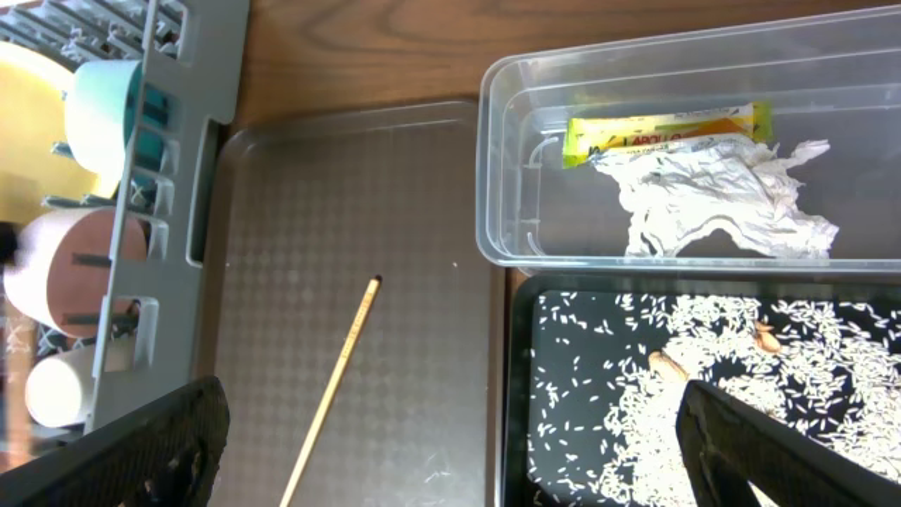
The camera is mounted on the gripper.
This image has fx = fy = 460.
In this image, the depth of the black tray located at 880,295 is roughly 28.8cm.
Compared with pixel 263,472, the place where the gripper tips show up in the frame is higher.
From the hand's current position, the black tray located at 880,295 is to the right.
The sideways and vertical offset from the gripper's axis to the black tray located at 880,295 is 27.5cm to the right and 7.4cm down.
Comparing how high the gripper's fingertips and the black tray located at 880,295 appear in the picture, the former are lower.
